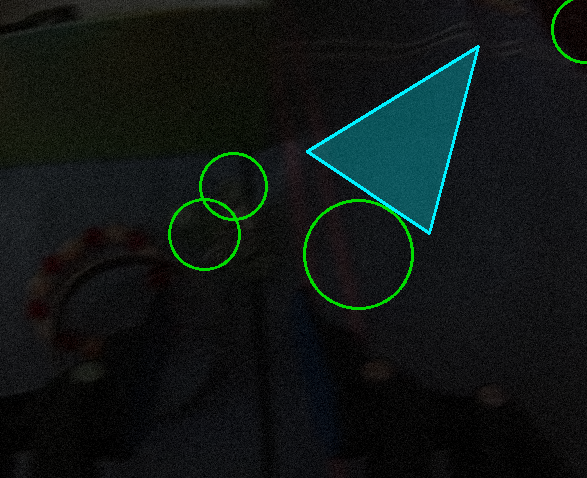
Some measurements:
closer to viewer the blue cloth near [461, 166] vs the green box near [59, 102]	the green box
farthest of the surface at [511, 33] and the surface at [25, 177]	the surface at [511, 33]
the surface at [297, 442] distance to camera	4.6 inches
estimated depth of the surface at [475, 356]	5.4 inches
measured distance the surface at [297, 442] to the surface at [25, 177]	6.5 inches
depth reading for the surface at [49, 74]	4.5 inches
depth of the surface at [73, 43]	4.2 inches
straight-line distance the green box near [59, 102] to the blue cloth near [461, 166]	7.4 inches
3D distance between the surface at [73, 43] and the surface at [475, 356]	7.4 inches
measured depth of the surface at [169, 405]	4.7 inches
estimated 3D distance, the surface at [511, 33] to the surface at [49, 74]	13.9 inches
